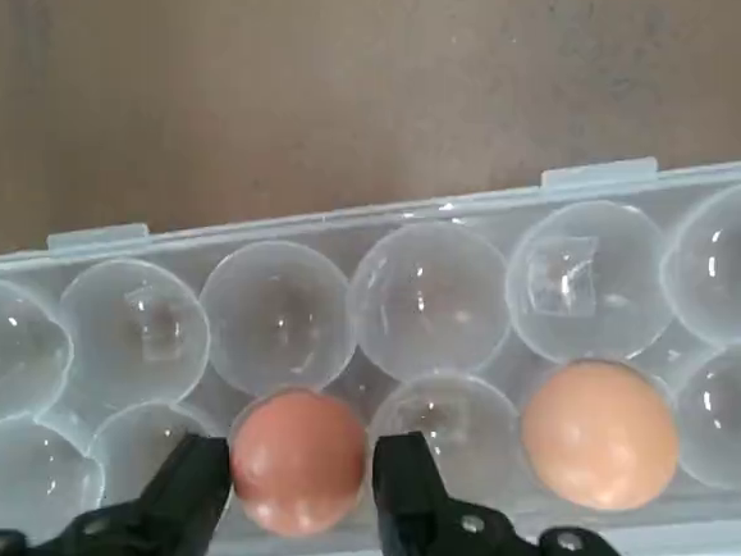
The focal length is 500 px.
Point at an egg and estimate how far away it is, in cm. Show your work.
Position in the image: (300, 461)
Edge pixels: (298, 388), (298, 536)
Span in the image = 536 - 388 = 148 px
Actual span ~ 3.7 cm
Distance from the camera = focal length * actual span / span in the image = 500 * 3.7 / 148 = 12.5 cm
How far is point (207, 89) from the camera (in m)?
0.169
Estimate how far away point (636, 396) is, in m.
0.140
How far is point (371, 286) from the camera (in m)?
0.156
